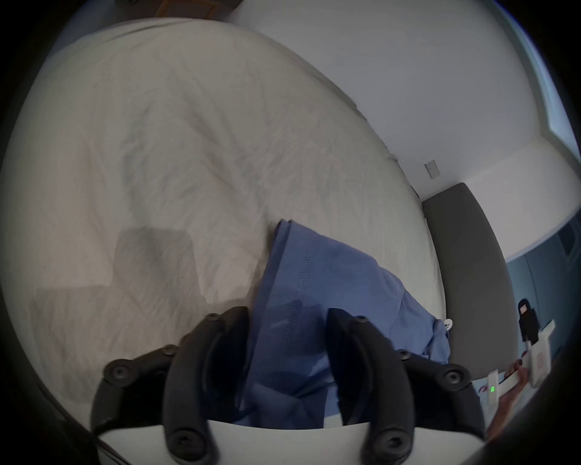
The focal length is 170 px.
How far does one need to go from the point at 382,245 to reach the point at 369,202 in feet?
0.305

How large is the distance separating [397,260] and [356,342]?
13.49 inches

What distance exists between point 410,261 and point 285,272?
1.476 feet

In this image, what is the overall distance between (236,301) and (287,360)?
2.15 inches

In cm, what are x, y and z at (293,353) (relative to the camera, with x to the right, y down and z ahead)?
(0.2, 8.2, 9.9)

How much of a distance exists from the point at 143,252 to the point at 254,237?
0.086 m

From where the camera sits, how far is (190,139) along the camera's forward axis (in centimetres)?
12.9

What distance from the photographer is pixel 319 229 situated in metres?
0.196

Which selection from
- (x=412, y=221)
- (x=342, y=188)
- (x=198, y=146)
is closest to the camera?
(x=198, y=146)

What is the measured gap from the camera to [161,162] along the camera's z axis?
10.7cm

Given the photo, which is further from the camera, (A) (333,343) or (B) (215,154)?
(B) (215,154)

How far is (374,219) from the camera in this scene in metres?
0.317

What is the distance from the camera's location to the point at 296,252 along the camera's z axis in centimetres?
13.1

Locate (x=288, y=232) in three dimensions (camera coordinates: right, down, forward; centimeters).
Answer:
(-0.2, -0.1, 13.8)

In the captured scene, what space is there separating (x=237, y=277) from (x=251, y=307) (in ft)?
0.080

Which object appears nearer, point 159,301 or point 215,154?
point 159,301

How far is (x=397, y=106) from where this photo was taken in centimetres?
83.0

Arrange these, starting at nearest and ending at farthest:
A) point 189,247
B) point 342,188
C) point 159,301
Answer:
point 159,301, point 189,247, point 342,188

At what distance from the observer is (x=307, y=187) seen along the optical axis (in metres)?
0.212

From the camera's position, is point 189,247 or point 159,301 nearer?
point 159,301

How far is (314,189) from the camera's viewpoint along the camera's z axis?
220mm

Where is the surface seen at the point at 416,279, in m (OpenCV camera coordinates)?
(0.369, 0.135, 0.409)

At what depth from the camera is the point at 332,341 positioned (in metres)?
0.097
